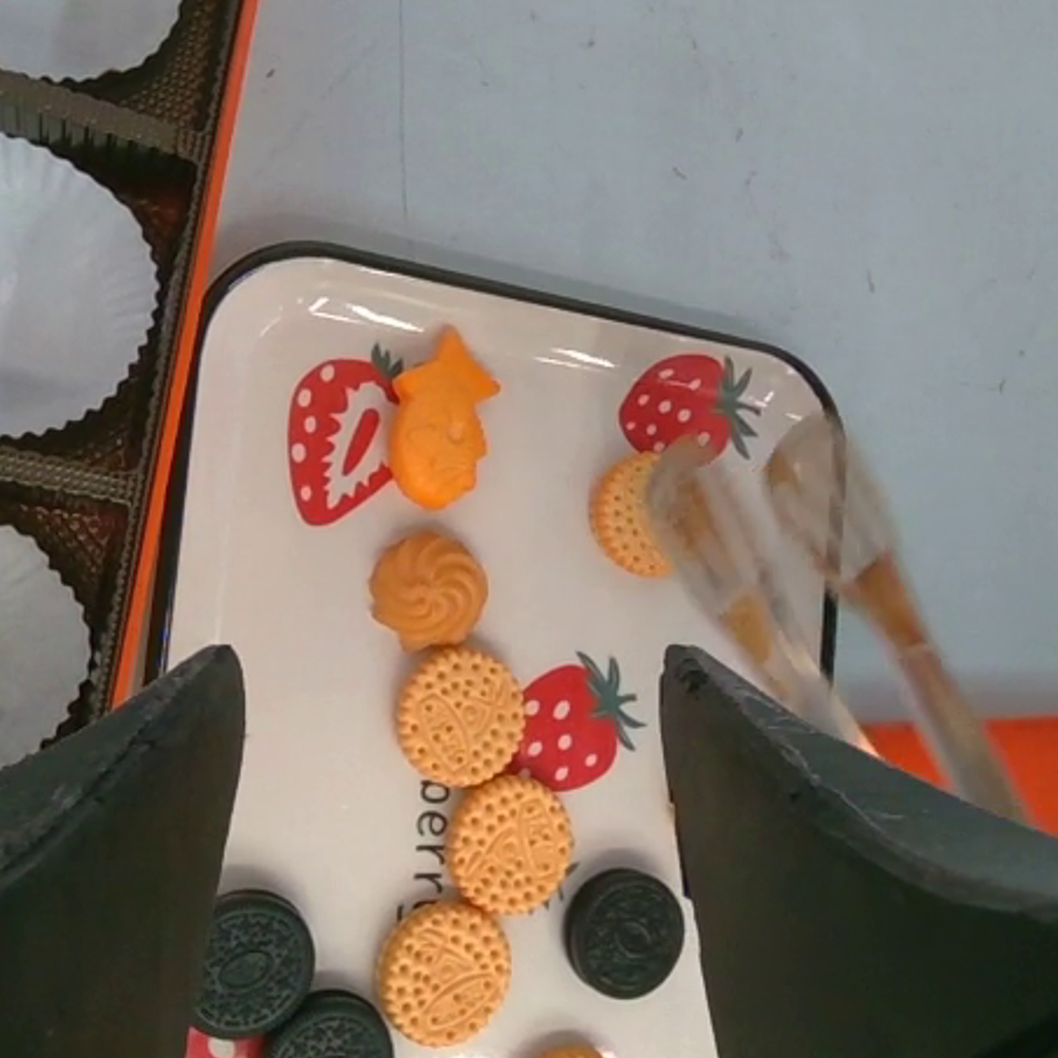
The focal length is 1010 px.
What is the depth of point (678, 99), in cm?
41.3
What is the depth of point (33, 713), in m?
0.310
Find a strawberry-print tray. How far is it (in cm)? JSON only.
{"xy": [617, 381], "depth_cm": 39.2}
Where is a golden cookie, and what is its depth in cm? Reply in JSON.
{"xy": [444, 956], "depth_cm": 34.2}
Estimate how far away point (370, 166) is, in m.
0.363
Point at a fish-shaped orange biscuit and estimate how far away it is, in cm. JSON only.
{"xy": [437, 451], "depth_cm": 34.5}
